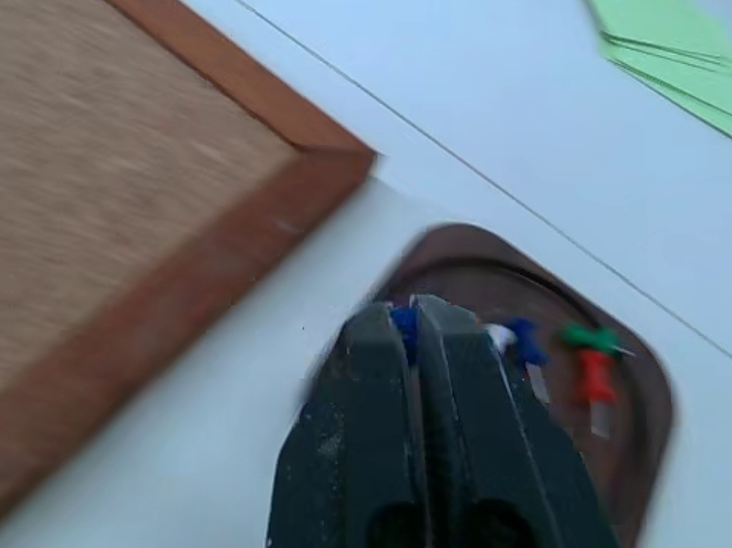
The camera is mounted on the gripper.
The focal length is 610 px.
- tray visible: YES
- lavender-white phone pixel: Not in this picture
